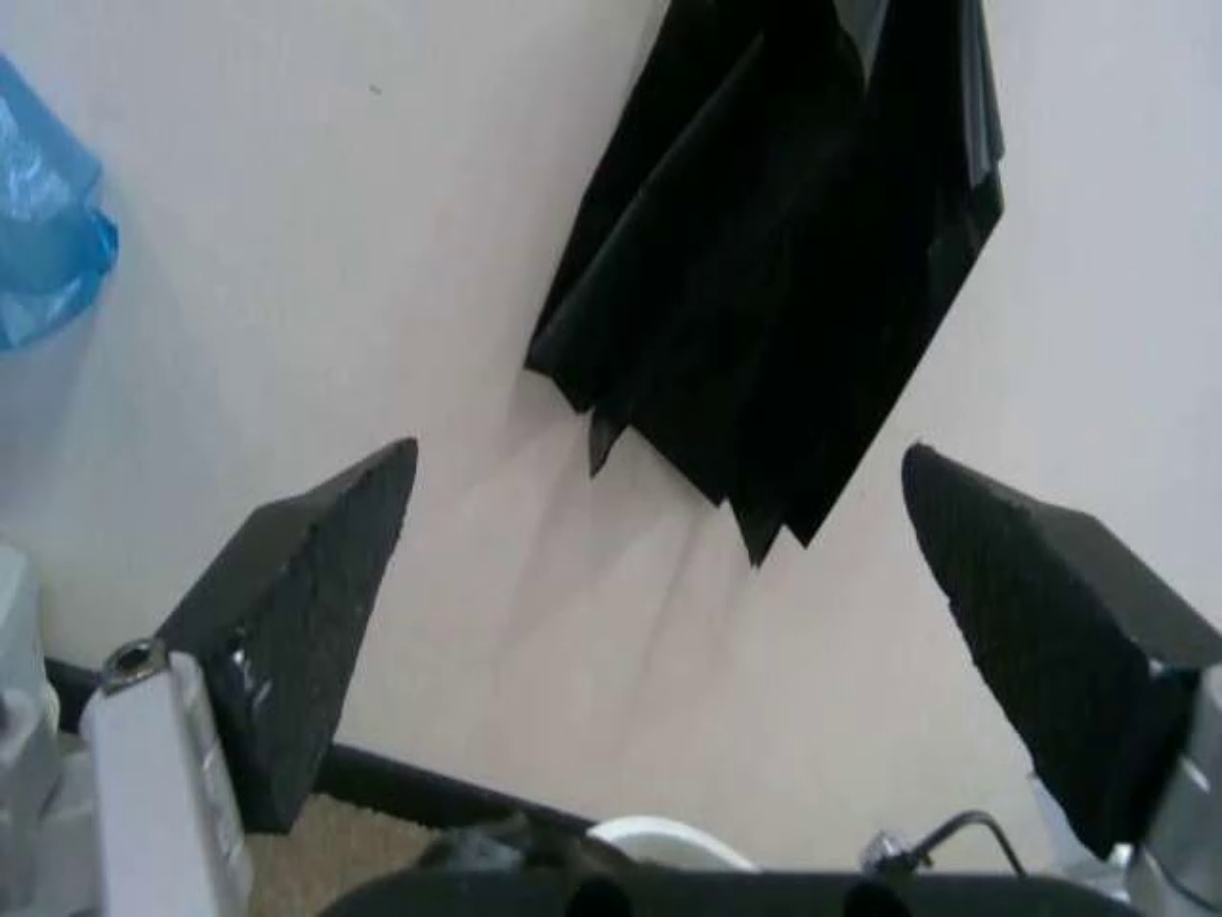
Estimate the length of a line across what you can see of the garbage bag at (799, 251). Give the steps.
Real span ≈ 28.6 cm
Edge pixels: (602, 161), (942, 316)
Span in pixels = √((942 − 602)² + (316 − 161)²) = 374 px
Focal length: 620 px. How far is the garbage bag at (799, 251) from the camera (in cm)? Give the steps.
Depth = focal length × real span ÷ span in pixels = 620 × 28.6 ÷ 374 = 47.4 cm
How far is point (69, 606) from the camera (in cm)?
56.1
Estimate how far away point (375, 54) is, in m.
0.443
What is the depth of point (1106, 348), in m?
0.599
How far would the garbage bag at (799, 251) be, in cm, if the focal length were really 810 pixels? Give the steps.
Depth = focal length × real span ÷ span in pixels = 810 × 28.6 ÷ 374 = 61.9 cm
